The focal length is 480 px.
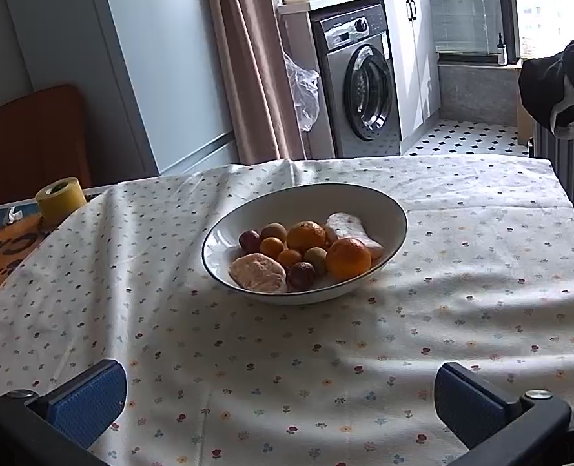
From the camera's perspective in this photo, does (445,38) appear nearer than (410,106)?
No

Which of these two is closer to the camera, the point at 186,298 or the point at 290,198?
the point at 186,298

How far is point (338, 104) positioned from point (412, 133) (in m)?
0.81

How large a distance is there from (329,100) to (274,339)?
158.8cm

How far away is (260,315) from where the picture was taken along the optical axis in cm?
43.7

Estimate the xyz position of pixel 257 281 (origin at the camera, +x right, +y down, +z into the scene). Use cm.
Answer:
(-2.7, 4.5, 44.3)

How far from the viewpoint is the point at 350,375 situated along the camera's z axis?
35.3 centimetres

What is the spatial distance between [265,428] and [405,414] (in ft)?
0.33

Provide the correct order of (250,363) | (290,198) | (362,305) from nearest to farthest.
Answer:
1. (250,363)
2. (362,305)
3. (290,198)

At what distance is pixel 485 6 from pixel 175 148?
2.25m

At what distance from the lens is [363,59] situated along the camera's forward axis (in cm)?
199.8

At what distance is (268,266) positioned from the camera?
1.488ft

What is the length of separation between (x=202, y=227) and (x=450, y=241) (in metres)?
0.30

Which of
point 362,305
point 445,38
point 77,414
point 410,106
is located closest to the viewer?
point 77,414

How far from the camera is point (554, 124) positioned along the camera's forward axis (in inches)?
45.09

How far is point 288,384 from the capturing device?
1.173 ft

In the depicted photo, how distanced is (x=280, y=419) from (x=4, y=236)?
651 millimetres

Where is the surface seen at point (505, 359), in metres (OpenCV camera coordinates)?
(0.168, 0.095, 0.333)

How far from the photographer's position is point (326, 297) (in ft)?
1.34

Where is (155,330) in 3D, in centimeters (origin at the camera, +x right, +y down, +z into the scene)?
(-12.4, 9.2, 43.8)

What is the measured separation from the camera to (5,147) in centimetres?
127.0

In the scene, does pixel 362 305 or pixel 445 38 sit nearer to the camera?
pixel 362 305

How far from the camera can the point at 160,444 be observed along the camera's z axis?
1.068 feet
